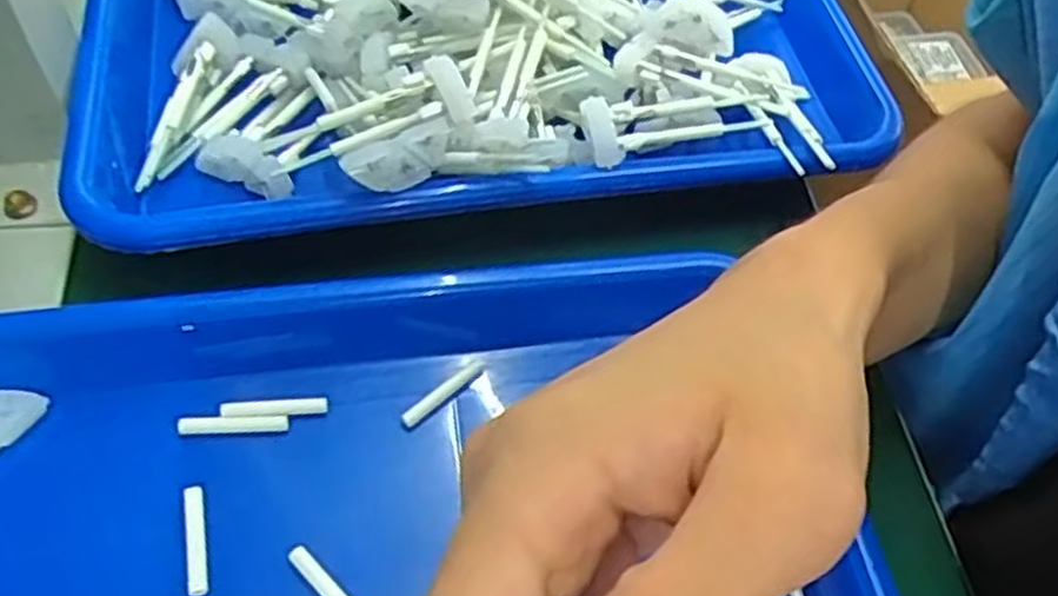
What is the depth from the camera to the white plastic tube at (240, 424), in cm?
29.8
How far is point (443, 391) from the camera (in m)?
0.31
